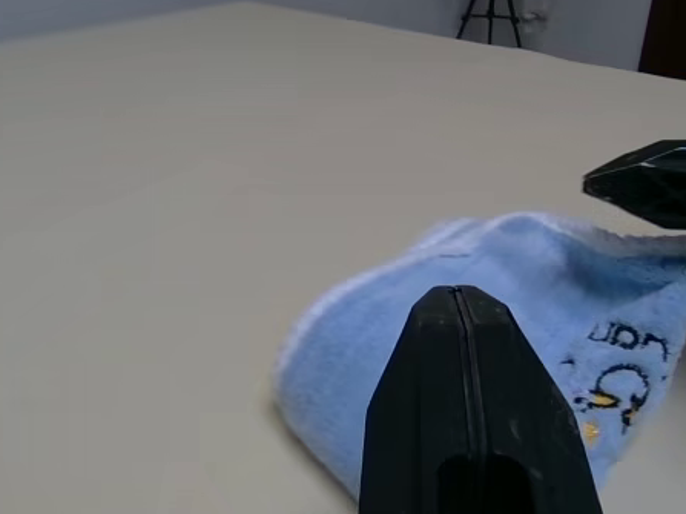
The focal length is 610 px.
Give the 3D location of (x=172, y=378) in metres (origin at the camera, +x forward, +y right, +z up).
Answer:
(0.284, -0.077, -0.055)

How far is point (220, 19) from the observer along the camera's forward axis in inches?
40.61

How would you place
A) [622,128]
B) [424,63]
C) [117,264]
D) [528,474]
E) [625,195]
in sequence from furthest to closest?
[424,63], [622,128], [117,264], [625,195], [528,474]

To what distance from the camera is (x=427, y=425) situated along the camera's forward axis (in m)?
0.076

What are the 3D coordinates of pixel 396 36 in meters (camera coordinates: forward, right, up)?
(0.865, 0.079, 0.321)

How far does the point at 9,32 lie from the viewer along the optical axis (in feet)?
3.100

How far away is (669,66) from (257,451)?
2.454 m

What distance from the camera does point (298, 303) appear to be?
1.065ft

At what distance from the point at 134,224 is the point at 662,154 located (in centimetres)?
32.7

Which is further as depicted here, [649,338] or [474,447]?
[649,338]

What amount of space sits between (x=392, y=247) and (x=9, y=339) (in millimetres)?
208

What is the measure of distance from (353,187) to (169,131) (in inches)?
8.74

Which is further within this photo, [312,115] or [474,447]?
[312,115]

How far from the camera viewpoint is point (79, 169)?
50.3 centimetres

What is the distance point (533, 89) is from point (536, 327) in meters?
0.447

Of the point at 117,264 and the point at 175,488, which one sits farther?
the point at 117,264

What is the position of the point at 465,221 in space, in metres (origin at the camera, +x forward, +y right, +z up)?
(0.312, 0.064, 0.018)

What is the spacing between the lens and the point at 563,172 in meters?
0.441

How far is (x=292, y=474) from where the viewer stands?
232mm

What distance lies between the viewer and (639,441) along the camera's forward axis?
0.767 feet

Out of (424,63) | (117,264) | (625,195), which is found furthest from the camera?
(424,63)

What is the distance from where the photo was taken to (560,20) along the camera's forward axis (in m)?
2.394
